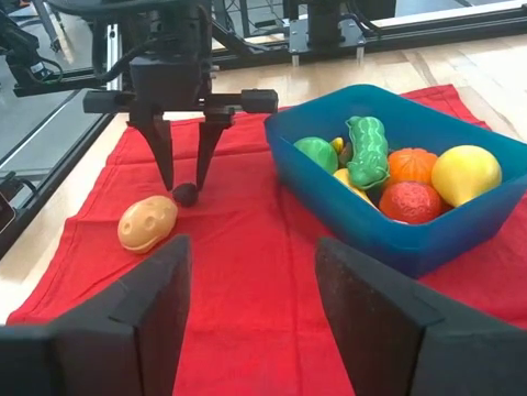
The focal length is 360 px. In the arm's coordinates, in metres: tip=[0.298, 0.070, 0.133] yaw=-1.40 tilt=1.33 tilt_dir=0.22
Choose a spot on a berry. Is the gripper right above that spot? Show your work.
Berry: pixel (184, 193)
Where the gripper would land: below the picture
Error right in the picture ~ -0.072 m
Error up in the picture ~ 0.223 m
Picture right, in the arm's axes = (cos(yaw), sin(yaw)) = (cos(-1.40), sin(-1.40)) = (0.170, -0.985)
Picture up, in the arm's axes = (-sin(yaw), cos(yaw)) = (0.985, 0.170)
Move = error right * picture right + error up * picture up = -0.072 * (0.170, -0.985) + 0.223 * (0.985, 0.170) = (0.207, 0.109) m
Target = tip + move = (0.298, 0.070) + (0.207, 0.109) = (0.505, 0.179) m
Distance to move = sqrt(0.207**2 + 0.109**2) = 0.234 m
Lined up (within 0.02 m)? 0.234 >= 0.02, so no
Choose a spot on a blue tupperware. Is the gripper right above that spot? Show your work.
Blue tupperware: pixel (401, 259)
Where the gripper would land: below the picture
Error right in the picture ~ 0.090 m
Error up in the picture ~ 0.093 m
Picture right, in the arm's axes = (cos(yaw), sin(yaw)) = (cos(-1.40), sin(-1.40)) = (0.170, -0.985)
Picture up, in the arm's axes = (-sin(yaw), cos(yaw)) = (0.985, 0.170)
Move = error right * picture right + error up * picture up = 0.090 * (0.170, -0.985) + 0.093 * (0.985, 0.170) = (0.107, -0.073) m
Target = tip + move = (0.298, 0.070) + (0.107, -0.073) = (0.405, -0.003) m
Distance to move = sqrt(0.107**2 + (-0.073)**2) = 0.130 m
Lined up (within 0.02 m)? 0.130 >= 0.02, so no
